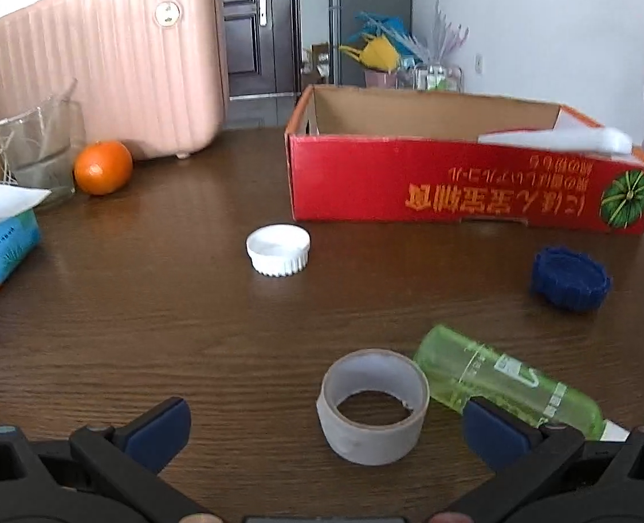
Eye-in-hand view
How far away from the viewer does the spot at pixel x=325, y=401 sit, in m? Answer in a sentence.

The estimated depth of the spot at pixel x=325, y=401 from the camera is 0.16m.

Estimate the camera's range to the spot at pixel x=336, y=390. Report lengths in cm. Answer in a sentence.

The distance between the lens and the spot at pixel x=336, y=390 is 17cm.

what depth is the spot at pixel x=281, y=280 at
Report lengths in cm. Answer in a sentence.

The distance between the lens and the spot at pixel x=281, y=280 is 27cm.

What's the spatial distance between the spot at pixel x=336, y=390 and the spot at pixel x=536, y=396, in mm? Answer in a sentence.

Going straight from the spot at pixel x=336, y=390 to the spot at pixel x=536, y=396 covers 83mm.

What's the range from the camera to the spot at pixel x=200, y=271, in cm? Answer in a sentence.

The camera sees the spot at pixel x=200, y=271 at a depth of 28cm.

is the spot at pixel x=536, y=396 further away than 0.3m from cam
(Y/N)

N

